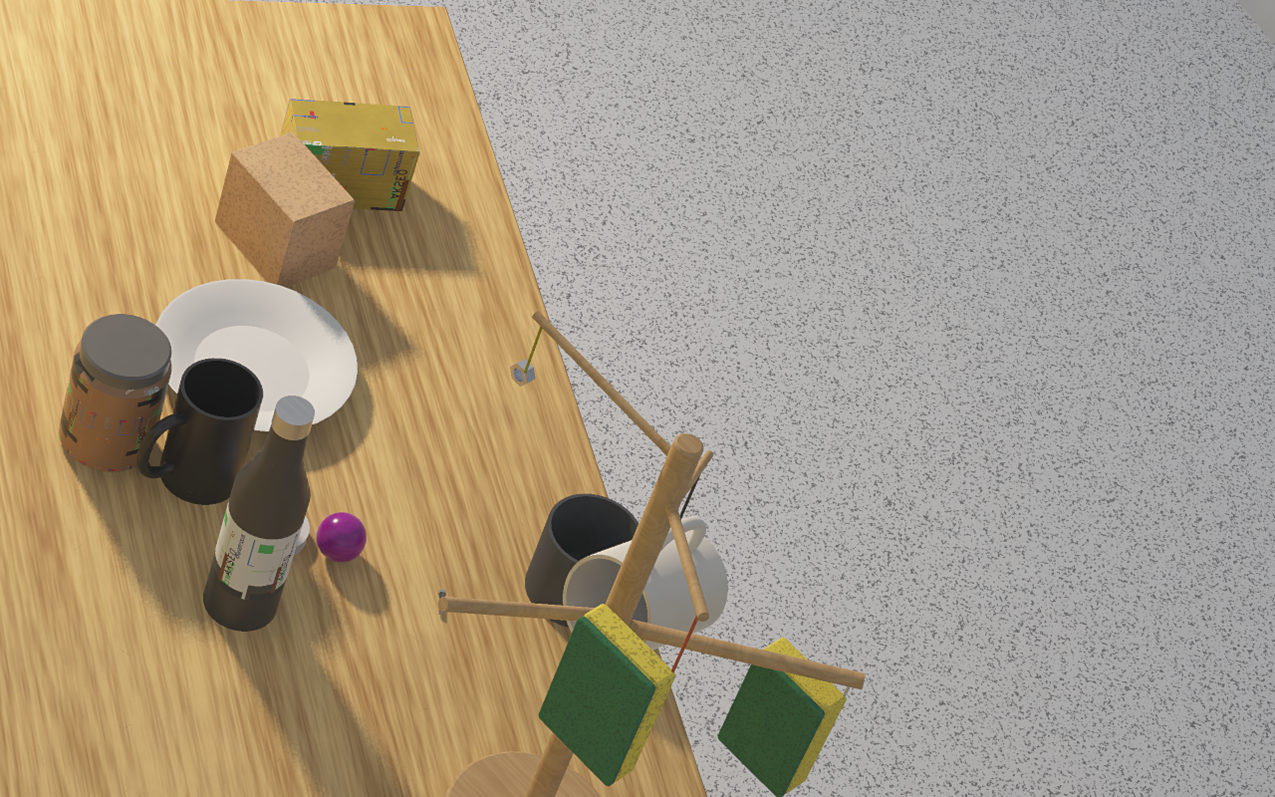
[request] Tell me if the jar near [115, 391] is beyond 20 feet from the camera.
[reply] No.
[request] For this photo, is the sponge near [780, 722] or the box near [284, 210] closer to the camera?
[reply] The sponge.
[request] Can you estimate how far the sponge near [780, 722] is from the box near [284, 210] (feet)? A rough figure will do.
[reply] ~2 feet.
